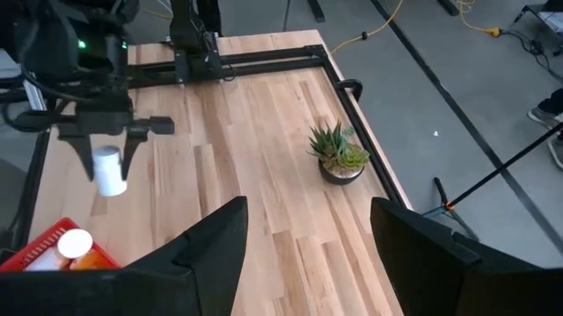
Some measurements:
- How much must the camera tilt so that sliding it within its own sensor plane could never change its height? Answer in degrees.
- approx. 33°
